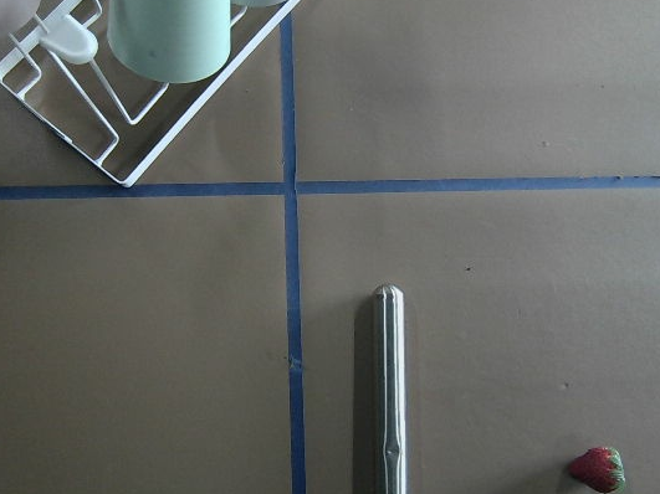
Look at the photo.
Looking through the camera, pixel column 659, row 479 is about 0.44 m away.
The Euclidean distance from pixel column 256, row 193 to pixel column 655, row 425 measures 0.35 m.
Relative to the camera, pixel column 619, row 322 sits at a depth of 0.45 m.
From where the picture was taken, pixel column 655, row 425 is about 0.44 m away.
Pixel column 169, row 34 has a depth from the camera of 0.33 m.
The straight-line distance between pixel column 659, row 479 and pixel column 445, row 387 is 0.18 m.
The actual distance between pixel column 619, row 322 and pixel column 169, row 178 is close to 0.36 m.
